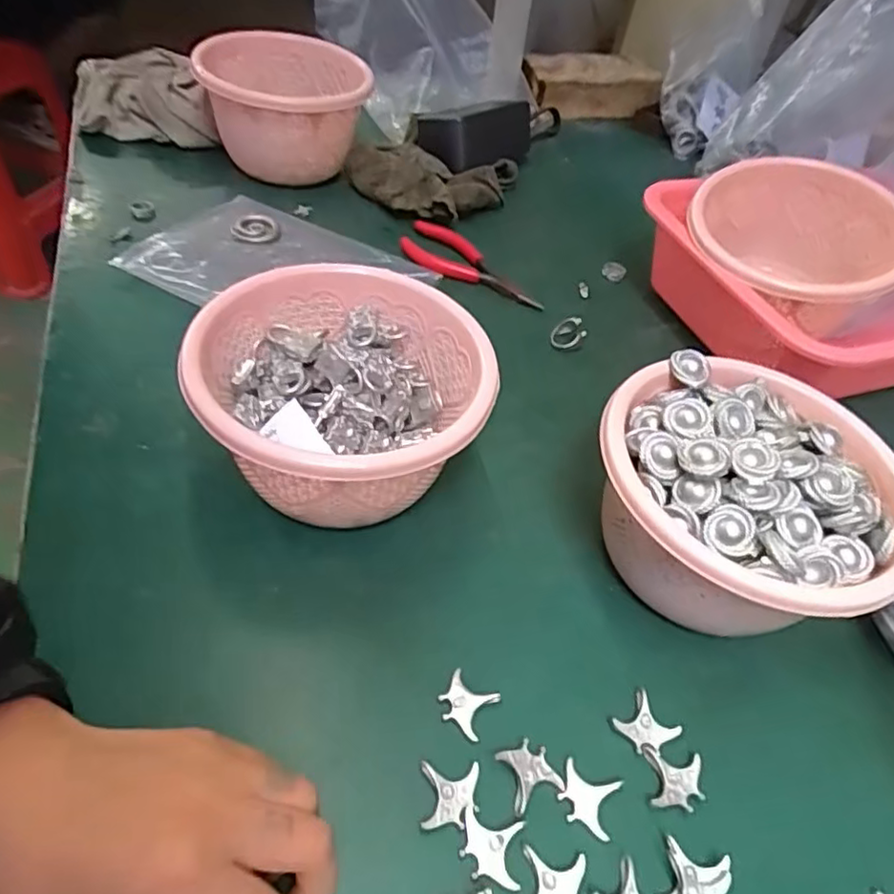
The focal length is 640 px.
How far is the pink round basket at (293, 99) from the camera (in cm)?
58.4
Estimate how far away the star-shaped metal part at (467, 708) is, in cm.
29.1
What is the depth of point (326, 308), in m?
0.293
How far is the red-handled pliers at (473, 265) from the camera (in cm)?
52.7
